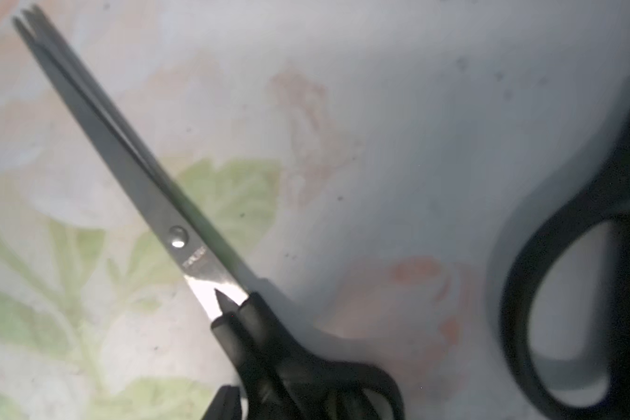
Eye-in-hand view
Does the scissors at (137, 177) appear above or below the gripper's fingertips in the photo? above
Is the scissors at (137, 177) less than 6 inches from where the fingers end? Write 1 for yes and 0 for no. 1
